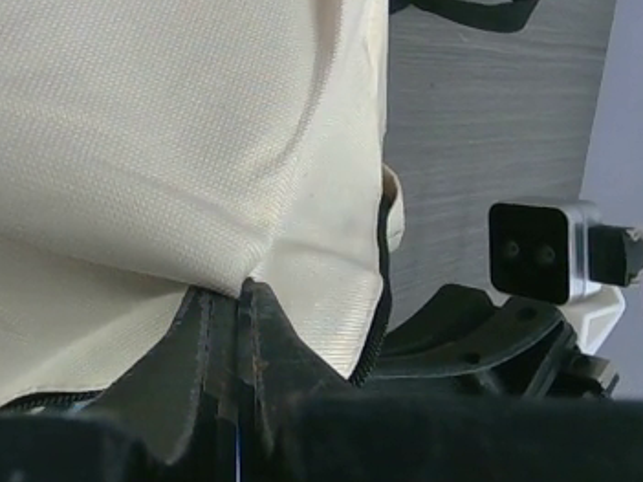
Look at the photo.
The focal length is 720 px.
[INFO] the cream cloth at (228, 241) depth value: 15.6 centimeters
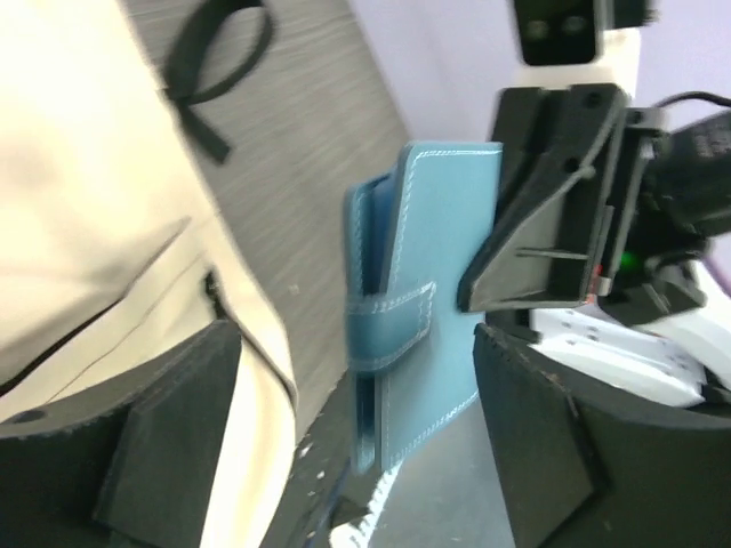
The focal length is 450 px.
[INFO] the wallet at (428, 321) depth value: 15.0 centimeters
